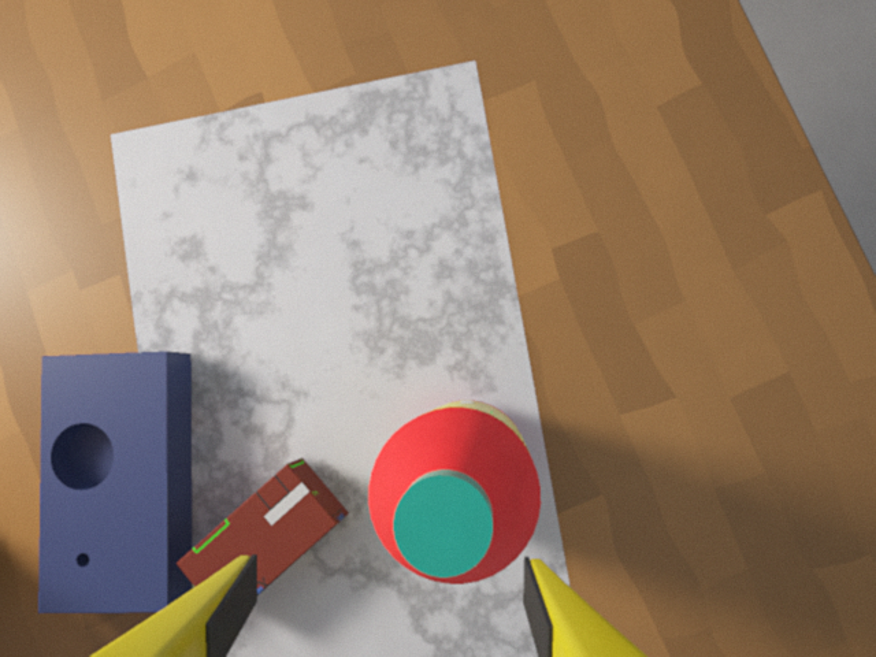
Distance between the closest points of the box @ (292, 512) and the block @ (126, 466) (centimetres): 0.4
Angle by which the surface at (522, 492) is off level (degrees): 61
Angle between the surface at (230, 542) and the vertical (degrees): 90
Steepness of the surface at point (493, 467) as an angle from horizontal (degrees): 61
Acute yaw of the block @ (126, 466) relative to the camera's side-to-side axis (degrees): 88
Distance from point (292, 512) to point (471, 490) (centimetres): 18.3
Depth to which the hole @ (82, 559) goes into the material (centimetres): 0.8
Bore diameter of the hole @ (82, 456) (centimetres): 3.6
